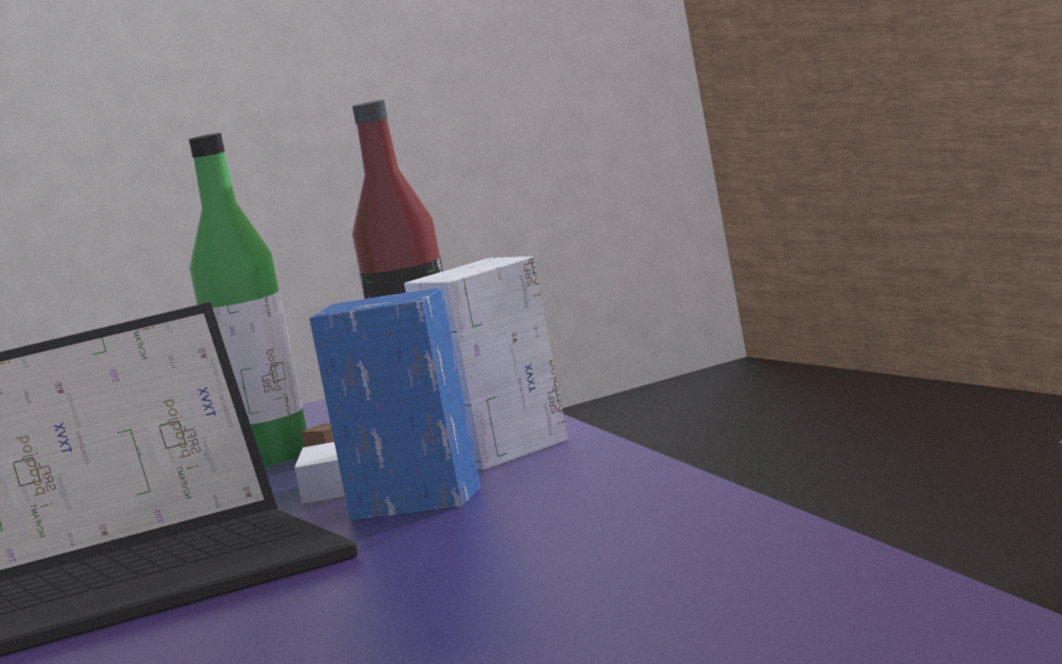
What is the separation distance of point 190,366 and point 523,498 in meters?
0.309

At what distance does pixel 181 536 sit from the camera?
225.7 centimetres

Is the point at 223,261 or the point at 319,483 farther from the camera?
the point at 223,261

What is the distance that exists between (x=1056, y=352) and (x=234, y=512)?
142.78 inches

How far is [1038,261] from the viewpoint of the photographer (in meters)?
5.660

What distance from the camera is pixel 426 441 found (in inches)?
87.70

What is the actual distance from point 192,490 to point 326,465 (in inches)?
4.92

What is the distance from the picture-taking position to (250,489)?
7.553 feet

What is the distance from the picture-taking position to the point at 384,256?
2568 millimetres

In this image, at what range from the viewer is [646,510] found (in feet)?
6.891

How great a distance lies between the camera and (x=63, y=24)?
5989mm

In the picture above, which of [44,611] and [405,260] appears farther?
[405,260]

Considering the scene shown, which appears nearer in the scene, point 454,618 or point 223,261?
point 454,618

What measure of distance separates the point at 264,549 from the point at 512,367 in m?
0.321

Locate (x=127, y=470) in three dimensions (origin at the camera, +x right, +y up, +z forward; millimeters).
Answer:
(-325, -111, 2277)

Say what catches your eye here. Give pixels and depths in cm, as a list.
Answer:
- block (319, 473): 235.7 cm

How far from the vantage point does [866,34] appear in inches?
236.71

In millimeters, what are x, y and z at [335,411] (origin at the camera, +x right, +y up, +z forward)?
(-155, -63, 2241)
